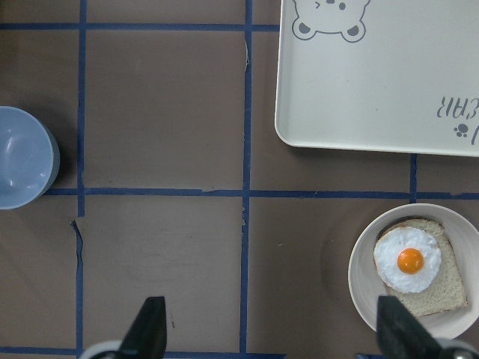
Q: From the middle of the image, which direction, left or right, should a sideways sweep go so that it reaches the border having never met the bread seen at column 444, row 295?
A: left
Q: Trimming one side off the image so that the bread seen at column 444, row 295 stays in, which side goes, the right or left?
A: left
